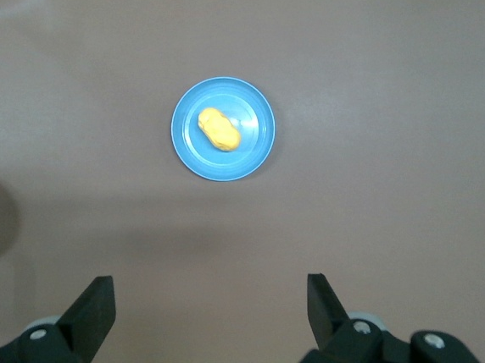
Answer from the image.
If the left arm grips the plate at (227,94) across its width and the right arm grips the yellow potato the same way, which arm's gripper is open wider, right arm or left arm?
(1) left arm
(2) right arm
1
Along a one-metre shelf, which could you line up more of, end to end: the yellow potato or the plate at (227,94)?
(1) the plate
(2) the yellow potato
2
